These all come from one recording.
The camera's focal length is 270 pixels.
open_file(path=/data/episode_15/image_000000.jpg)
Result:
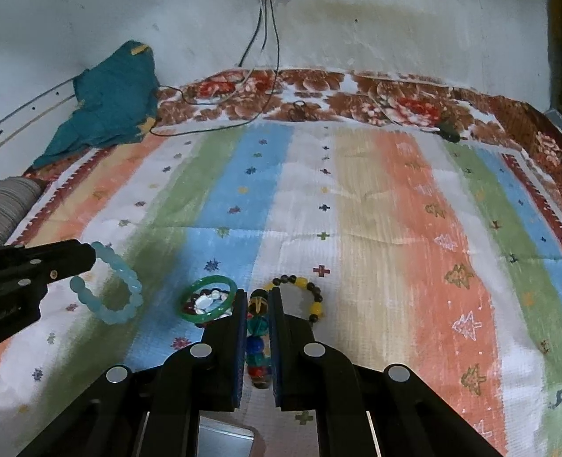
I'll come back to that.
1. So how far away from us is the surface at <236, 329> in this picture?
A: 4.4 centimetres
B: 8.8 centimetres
B
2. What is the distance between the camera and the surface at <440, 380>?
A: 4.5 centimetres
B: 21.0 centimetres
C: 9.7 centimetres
B
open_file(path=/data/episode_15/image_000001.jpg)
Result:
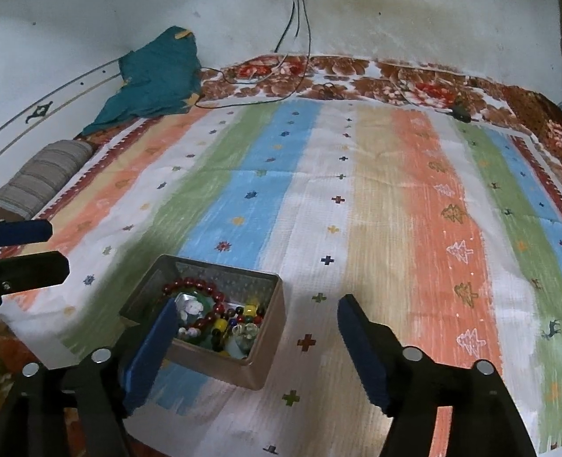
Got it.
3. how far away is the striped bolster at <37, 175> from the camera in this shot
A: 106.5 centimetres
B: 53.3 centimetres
B
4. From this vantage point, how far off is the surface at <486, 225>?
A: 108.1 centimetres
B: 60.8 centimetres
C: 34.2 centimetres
C
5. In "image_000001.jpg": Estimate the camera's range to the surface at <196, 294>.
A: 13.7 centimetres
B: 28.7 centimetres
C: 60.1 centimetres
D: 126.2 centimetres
B
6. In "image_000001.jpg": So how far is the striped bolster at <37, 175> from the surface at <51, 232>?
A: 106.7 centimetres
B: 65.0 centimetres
B
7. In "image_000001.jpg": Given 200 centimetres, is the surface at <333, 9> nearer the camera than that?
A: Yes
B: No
A
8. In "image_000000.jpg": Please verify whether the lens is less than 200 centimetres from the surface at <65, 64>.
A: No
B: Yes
B
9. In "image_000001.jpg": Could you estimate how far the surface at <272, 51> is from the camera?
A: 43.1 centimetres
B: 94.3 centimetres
B
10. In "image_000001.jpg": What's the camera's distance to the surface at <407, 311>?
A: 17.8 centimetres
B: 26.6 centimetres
B
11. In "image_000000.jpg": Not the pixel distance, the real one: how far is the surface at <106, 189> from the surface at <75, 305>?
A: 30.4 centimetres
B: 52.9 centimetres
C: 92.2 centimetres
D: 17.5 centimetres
A
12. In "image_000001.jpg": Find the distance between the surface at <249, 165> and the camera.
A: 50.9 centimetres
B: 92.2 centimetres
A
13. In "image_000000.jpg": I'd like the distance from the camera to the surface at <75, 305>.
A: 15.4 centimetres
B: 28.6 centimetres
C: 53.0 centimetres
B
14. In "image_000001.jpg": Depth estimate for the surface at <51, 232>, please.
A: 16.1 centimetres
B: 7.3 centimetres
A
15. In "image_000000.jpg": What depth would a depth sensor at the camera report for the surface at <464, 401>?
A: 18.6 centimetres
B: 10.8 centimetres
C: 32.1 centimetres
A
